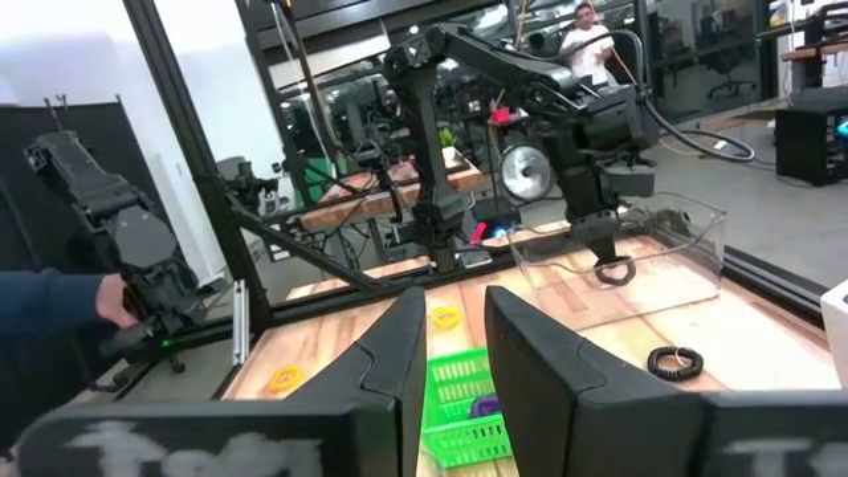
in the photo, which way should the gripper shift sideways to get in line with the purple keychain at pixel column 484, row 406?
right
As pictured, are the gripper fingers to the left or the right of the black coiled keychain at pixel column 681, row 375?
left
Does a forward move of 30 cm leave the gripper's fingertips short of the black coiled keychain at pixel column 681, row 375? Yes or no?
No
